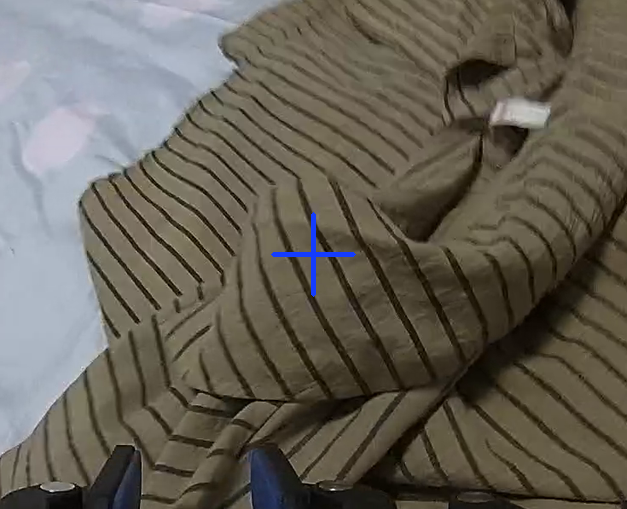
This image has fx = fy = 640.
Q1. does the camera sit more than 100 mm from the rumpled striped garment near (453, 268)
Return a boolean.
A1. True

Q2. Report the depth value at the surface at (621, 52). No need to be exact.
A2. 279 mm

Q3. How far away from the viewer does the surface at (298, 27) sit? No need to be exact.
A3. 444 mm

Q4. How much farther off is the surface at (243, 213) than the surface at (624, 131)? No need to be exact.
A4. 88 mm

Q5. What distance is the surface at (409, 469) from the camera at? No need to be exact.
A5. 224 mm

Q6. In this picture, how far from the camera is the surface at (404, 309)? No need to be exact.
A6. 207 mm

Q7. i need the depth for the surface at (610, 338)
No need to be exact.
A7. 237 mm

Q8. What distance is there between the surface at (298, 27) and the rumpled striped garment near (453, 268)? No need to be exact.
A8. 297 mm

